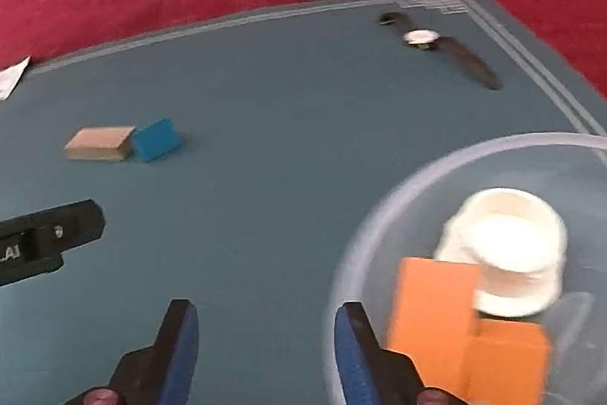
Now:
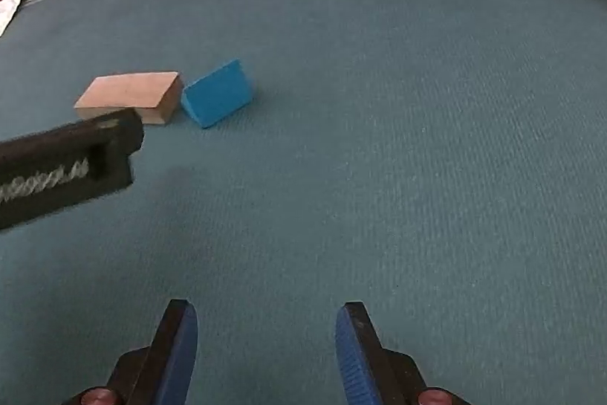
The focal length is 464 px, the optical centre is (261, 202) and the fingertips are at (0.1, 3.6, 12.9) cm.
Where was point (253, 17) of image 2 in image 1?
[192, 90]
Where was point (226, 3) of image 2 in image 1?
[176, 80]
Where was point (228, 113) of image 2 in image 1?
[164, 152]
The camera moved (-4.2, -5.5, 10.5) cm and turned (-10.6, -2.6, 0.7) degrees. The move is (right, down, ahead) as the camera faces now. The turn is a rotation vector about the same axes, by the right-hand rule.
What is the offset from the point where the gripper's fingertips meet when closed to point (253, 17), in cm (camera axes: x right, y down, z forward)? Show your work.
In image 1: (192, 90)
Lens distortion: too large to triangulate
Depth by eye ≈ 28.2 cm
Right of the camera ≈ -0.5 cm
Down from the camera ≈ -11.9 cm
From the fingertips = (right, down, depth) - fingertips = (-0.5, -11.9, 28.2) - (0.1, 3.6, 12.9) = (-0.6, -15.5, 15.3) cm
Is that point where the fingertips would close? no
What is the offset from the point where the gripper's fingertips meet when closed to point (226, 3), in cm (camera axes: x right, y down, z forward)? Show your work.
In image 1: (176, 80)
Lens distortion: too large to triangulate
Depth by eye ≈ 30.3 cm
Right of the camera ≈ -2.4 cm
Down from the camera ≈ -13.9 cm
From the fingertips = (right, down, depth) - fingertips = (-2.4, -13.9, 30.3) - (0.1, 3.6, 12.9) = (-2.5, -17.5, 17.4) cm
Is that point where the fingertips would close? no
